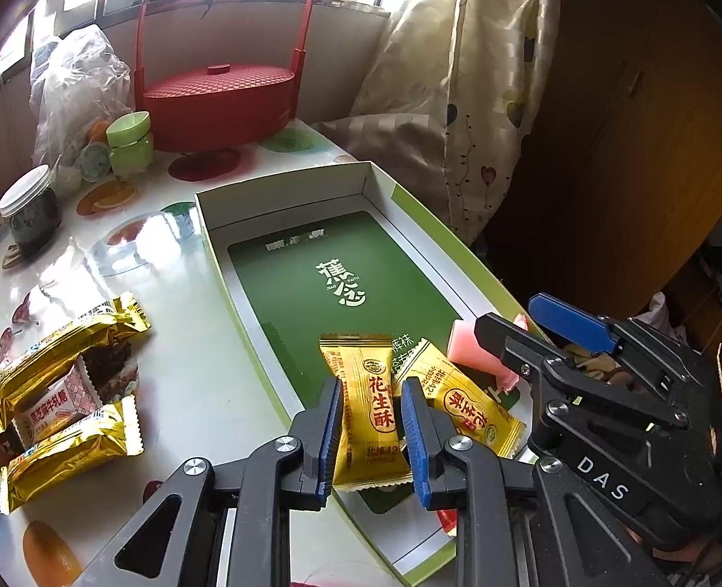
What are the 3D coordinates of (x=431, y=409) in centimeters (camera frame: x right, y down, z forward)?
(2.3, 3.9, 9.4)

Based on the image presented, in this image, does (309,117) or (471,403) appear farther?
(309,117)

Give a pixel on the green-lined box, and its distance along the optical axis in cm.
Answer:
(293, 211), 22.7 cm

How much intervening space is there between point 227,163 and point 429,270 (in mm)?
233

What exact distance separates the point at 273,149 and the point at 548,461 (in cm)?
36.0

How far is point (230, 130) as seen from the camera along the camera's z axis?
286 millimetres

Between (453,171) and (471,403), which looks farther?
(453,171)

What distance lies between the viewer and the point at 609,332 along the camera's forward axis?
120mm

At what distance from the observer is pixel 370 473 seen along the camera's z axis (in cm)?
11.1

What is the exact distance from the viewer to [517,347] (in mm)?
117

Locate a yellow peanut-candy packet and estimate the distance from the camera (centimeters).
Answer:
(368, 407), 12.7 centimeters

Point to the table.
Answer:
[185, 373]

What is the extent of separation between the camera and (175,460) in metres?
0.109

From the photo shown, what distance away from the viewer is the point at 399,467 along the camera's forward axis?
11.5 centimetres

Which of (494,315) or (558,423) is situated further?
(494,315)

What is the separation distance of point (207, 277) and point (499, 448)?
20.2cm

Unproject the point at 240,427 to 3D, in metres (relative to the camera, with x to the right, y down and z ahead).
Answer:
(-0.060, 0.065, 0.129)

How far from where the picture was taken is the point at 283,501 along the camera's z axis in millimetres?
61

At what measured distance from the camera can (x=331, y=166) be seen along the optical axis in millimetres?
225

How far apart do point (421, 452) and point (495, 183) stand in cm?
60.2
